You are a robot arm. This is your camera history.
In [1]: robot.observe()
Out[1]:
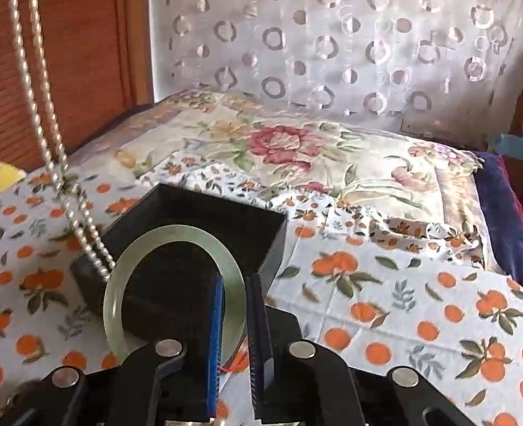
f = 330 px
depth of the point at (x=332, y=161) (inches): 42
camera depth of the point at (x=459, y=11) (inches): 55
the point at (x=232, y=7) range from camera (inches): 71
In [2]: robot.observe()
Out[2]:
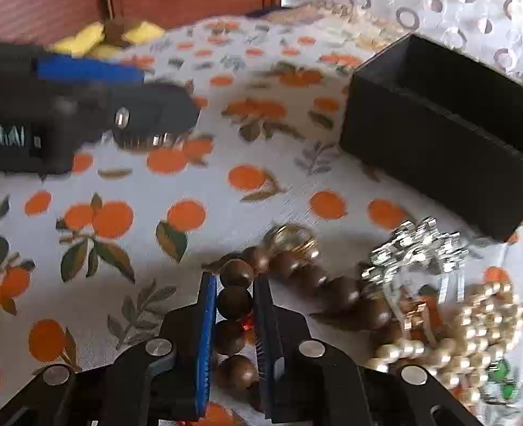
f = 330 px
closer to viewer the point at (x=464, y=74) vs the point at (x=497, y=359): point at (x=497, y=359)
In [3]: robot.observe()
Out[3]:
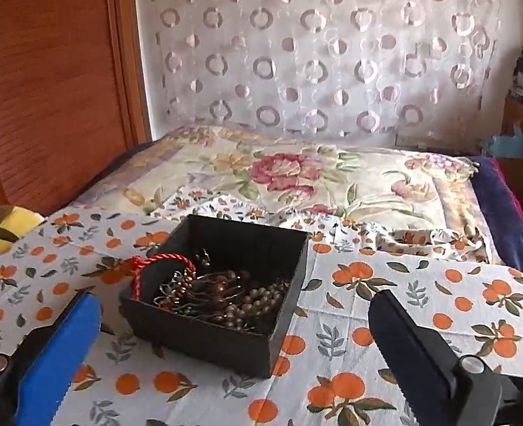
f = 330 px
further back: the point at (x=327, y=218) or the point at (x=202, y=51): point at (x=202, y=51)
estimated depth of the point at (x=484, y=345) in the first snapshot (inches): 9
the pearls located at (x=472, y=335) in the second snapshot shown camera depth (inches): 4
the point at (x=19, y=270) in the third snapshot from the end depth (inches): 10
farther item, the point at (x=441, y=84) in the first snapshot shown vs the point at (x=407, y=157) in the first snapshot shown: point at (x=441, y=84) in the first snapshot shown
